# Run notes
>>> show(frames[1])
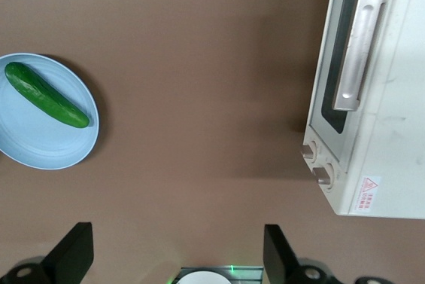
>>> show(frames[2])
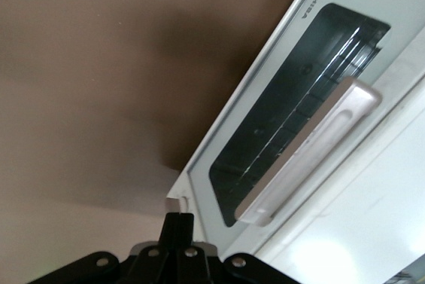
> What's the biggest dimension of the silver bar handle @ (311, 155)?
Estimated 13 centimeters.
